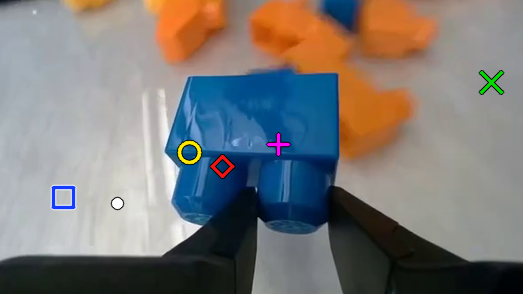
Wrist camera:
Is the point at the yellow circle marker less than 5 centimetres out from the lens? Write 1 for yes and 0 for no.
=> 0
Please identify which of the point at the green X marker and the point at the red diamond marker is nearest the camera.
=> the point at the red diamond marker
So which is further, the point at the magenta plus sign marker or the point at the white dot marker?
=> the point at the white dot marker
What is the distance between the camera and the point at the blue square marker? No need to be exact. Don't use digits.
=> twenty-one centimetres
